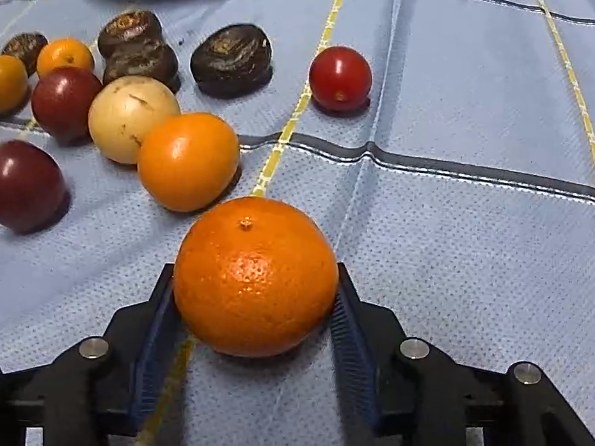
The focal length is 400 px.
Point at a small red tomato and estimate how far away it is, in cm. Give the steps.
Location: (340, 74)
Opposite edges: (309, 75), (372, 83)
Span in the image = √((372 - 309)² + (83 - 75)²) = 64 px
Actual span ≈ 2.8 cm
Distance = focal length · actual span / span in the image = 400 · 2.8 / 64 = 17.5 cm
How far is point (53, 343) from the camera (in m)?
0.124
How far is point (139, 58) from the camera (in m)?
0.192
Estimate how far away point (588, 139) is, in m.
0.143
